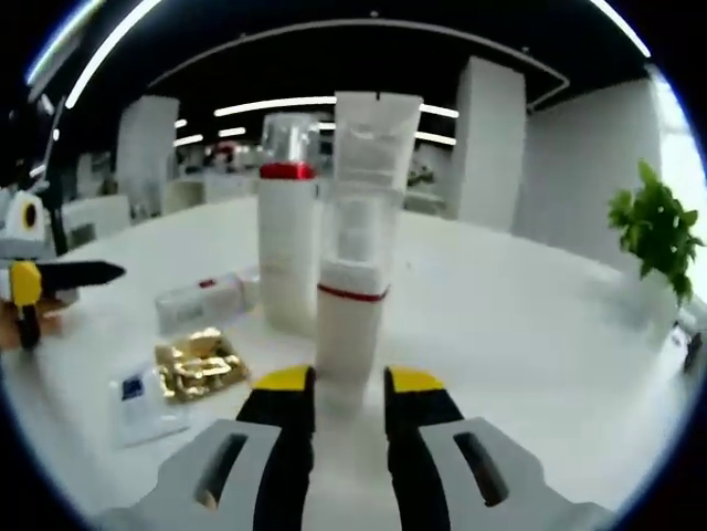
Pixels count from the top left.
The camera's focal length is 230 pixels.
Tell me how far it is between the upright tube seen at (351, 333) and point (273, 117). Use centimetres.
15.1 centimetres
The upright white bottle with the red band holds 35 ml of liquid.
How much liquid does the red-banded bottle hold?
35 ml
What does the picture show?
A gripper with yellow-tipped fingers faces white bottles and tubes, small packets and a green plant on a white table.
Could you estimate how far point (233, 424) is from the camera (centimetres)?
5.6 centimetres
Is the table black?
No, the table is white.
